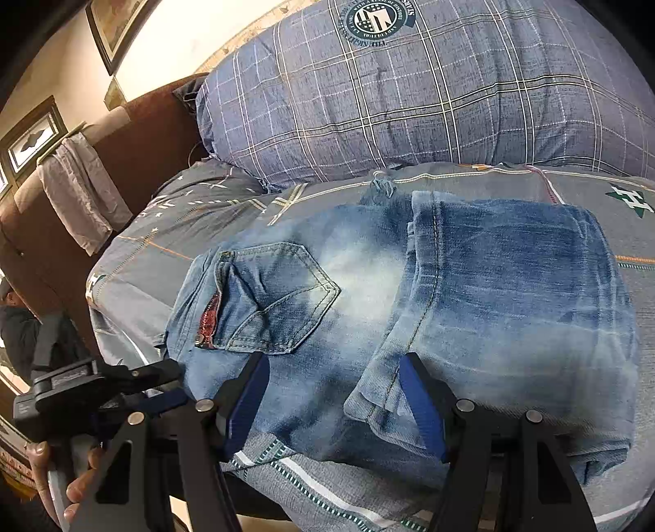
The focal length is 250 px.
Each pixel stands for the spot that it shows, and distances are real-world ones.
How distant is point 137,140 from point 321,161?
570 mm

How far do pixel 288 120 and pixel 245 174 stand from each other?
20.2 centimetres

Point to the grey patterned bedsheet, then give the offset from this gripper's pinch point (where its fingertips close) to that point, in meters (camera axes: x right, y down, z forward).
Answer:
[184, 213], offset (-0.333, -0.199, 0.356)

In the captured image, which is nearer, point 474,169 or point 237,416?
point 237,416

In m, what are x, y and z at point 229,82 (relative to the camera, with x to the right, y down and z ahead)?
(-0.269, -0.537, 0.463)

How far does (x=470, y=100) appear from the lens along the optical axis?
0.972ft

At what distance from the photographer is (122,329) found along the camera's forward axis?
12.12 inches

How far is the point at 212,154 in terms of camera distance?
61.4 cm

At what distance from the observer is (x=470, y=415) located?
6.7 cm

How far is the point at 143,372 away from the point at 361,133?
499 millimetres

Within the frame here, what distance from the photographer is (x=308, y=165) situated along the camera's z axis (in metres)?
0.513

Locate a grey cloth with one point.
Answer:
(82, 184)

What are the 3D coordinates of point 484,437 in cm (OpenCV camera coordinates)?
(4.7, 4.6, 5.6)

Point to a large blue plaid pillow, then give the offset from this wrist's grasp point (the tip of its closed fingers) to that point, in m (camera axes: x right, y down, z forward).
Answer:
(430,102), offset (0.176, -0.361, 0.204)

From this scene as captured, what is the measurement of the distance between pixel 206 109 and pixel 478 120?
2.265 ft

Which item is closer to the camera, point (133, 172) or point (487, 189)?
point (487, 189)

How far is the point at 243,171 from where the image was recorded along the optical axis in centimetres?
60.0

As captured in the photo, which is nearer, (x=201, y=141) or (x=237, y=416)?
(x=237, y=416)

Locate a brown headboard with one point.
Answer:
[135, 138]

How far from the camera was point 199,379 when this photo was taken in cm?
16.7

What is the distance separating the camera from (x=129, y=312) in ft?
1.062
